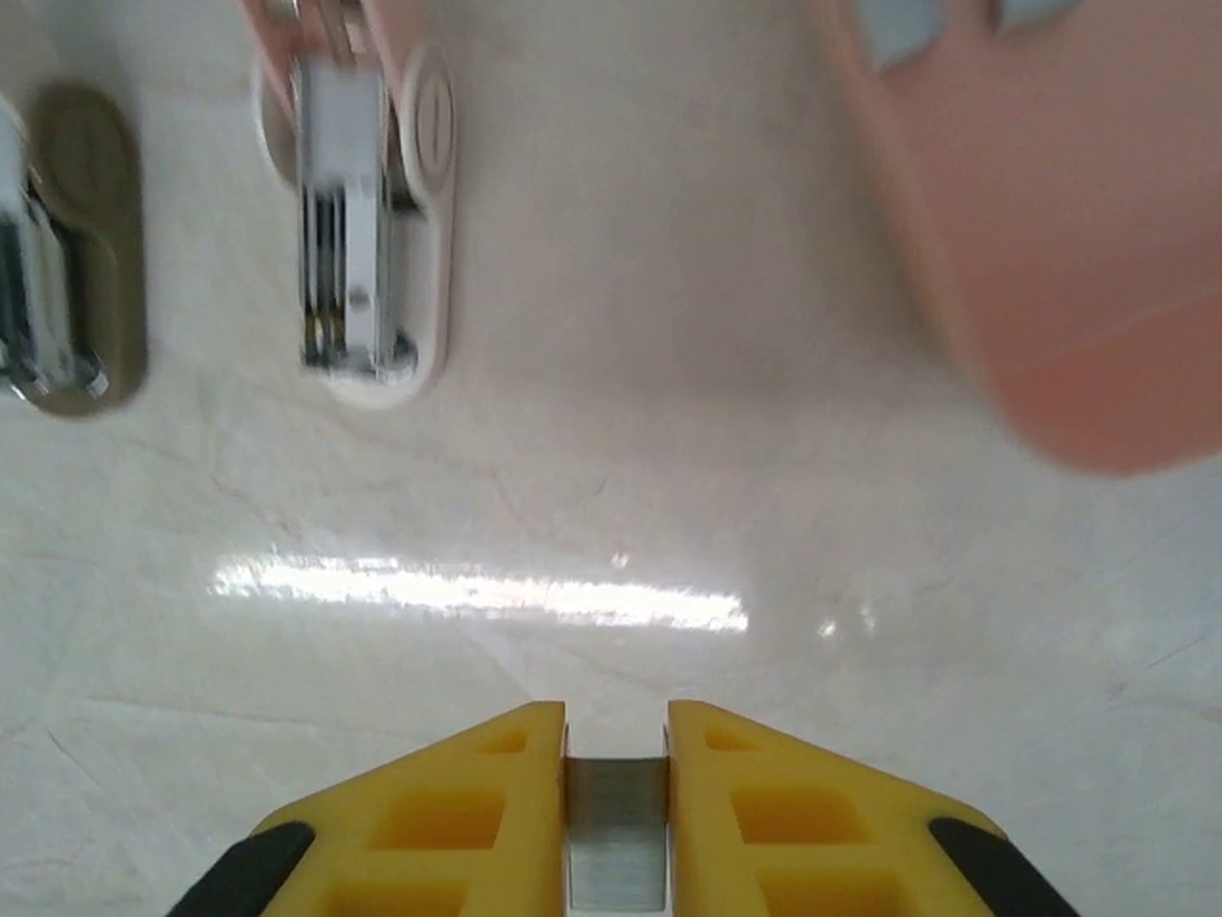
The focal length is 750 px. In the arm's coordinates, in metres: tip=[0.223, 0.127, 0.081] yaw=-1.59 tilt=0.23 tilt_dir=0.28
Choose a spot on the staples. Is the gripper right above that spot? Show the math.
Staples: pixel (615, 841)
Going straight down, the gripper lands at: (614, 744)
Offset right in the picture ≈ 0.000 m
Offset up in the picture ≈ -0.012 m
Picture right, in the arm's axes = (cos(yaw), sin(yaw)) = (cos(-1.59), sin(-1.59)) = (-0.019, -1.000)
Picture up, in the arm's axes = (-sin(yaw), cos(yaw)) = (1.000, -0.019)
Move = offset right × picture right + offset up × picture up = 0.000 × (-0.019, -1.000) + (-0.012) × (1.000, -0.019) = (-0.012, 0.000) m
Target = tip + move = (0.223, 0.127) + (-0.012, 0.000) = (0.211, 0.127) m
Length of the move = √((-0.012)² + 0.000²) = 0.012 m
Lined up (within 0.02 m)? 0.012 < 0.02, so yes
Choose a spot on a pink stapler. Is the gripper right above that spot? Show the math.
Pink stapler: pixel (354, 230)
Going straight down, the gripper lands at: (614, 744)
Offset right in the picture ≈ -0.047 m
Offset up in the picture ≈ 0.065 m
Picture right, in the arm's axes = (cos(yaw), sin(yaw)) = (cos(-1.59), sin(-1.59)) = (-0.019, -1.000)
Picture up, in the arm's axes = (-sin(yaw), cos(yaw)) = (1.000, -0.019)
Move = offset right × picture right + offset up × picture up = -0.047 × (-0.019, -1.000) + 0.065 × (1.000, -0.019) = (0.066, 0.046) m
Target = tip + move = (0.223, 0.127) + (0.066, 0.046) = (0.289, 0.173) m
Length of the move = √(0.066² + 0.046²) = 0.080 m
Lined up (within 0.02 m)? 0.080 ≥ 0.02, so no
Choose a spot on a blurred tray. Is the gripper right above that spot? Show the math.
Blurred tray: pixel (1032, 230)
Going straight down, the gripper lands at: (614, 744)
Offset right in the picture ≈ 0.075 m
Offset up in the picture ≈ 0.063 m
Picture right, in the arm's axes = (cos(yaw), sin(yaw)) = (cos(-1.59), sin(-1.59)) = (-0.019, -1.000)
Picture up, in the arm's axes = (-sin(yaw), cos(yaw)) = (1.000, -0.019)
Move = offset right × picture right + offset up × picture up = 0.075 × (-0.019, -1.000) + 0.063 × (1.000, -0.019) = (0.062, -0.076) m
Target = tip + move = (0.223, 0.127) + (0.062, -0.076) = (0.285, 0.051) m
Length of the move = √(0.062² + (-0.076)²) = 0.098 m
Lined up (within 0.02 m)? 0.098 ≥ 0.02, so no
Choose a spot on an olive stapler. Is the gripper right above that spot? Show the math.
Olive stapler: pixel (67, 268)
Going straight down, the gripper lands at: (614, 744)
Offset right in the picture ≈ -0.107 m
Offset up in the picture ≈ 0.060 m
Picture right, in the arm's axes = (cos(yaw), sin(yaw)) = (cos(-1.59), sin(-1.59)) = (-0.019, -1.000)
Picture up, in the arm's axes = (-sin(yaw), cos(yaw)) = (1.000, -0.019)
Move = offset right × picture right + offset up × picture up = -0.107 × (-0.019, -1.000) + 0.060 × (1.000, -0.019) = (0.062, 0.106) m
Target = tip + move = (0.223, 0.127) + (0.062, 0.106) = (0.285, 0.233) m
Length of the move = √(0.062² + 0.106²) = 0.123 m
Lined up (within 0.02 m)? 0.123 ≥ 0.02, so no
